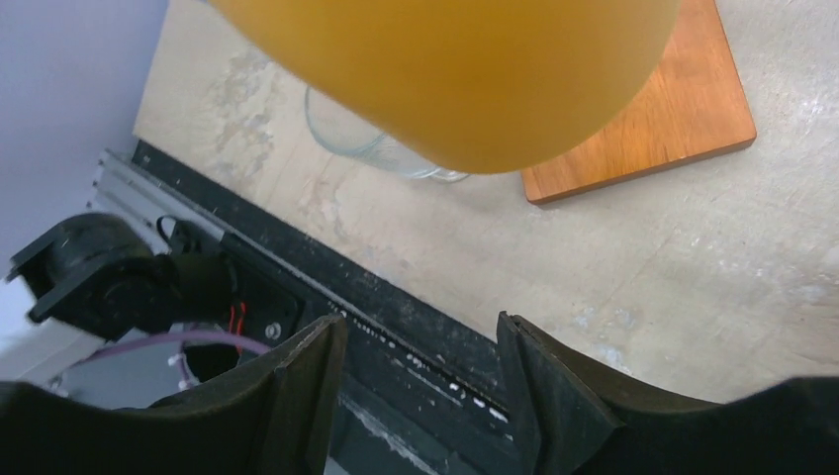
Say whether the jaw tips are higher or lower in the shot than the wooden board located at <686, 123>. Lower.
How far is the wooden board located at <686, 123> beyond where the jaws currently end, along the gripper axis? 11.7 cm.
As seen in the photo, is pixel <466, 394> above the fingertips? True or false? False.
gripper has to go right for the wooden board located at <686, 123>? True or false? True.
